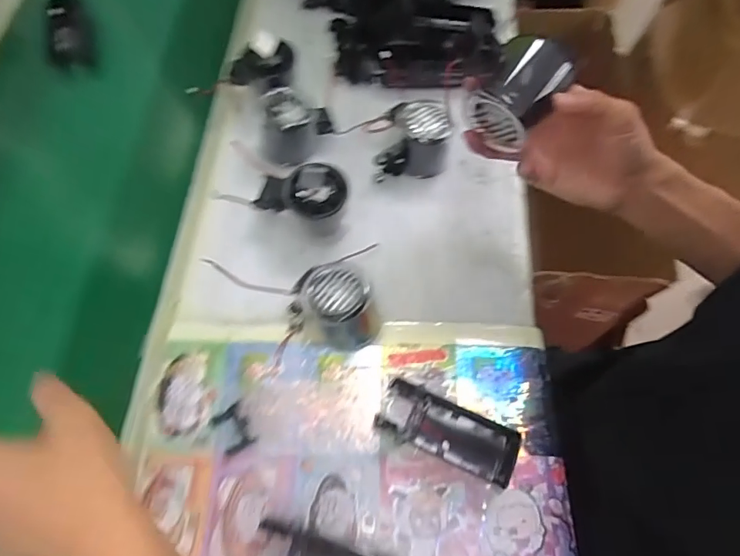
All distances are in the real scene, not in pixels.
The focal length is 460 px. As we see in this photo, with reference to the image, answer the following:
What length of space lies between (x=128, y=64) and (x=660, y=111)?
1310mm

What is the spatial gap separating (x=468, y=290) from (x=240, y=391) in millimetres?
224

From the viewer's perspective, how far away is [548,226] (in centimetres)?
63.1

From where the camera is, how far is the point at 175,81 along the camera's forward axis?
1331 mm

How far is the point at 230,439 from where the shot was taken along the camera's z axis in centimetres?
36.4

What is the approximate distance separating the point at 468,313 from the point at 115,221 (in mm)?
1375

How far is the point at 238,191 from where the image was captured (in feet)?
1.44

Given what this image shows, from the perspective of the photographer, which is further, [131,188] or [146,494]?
[131,188]

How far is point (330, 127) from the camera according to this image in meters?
0.47

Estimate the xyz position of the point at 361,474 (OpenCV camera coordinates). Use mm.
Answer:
(-7, 155, 362)

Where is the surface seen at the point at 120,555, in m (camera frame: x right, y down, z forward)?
(-0.113, 0.125, 0.206)

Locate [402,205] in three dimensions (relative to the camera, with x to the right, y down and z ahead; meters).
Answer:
(0.032, -0.072, 0.457)

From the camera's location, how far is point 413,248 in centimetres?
44.2

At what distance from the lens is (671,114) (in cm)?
96.8

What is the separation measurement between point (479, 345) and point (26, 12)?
3.539 feet

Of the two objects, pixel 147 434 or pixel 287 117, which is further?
pixel 287 117

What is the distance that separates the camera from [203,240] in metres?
0.44

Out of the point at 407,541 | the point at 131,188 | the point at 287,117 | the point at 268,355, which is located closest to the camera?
the point at 407,541

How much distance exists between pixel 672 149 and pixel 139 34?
1314 mm

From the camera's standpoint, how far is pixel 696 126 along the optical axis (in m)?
0.98

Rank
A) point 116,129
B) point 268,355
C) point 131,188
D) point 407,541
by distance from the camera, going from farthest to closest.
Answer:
1. point 131,188
2. point 116,129
3. point 268,355
4. point 407,541

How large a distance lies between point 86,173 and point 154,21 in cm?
47.7
